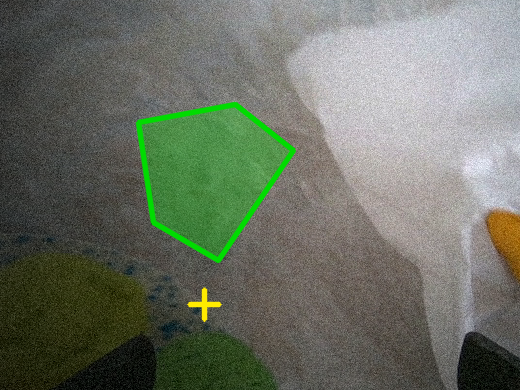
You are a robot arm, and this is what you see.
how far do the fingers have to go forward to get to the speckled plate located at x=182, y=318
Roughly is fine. 95 mm in the pointing direction.
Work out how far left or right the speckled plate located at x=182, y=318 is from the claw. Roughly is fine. My estimate is 69 mm to the left.
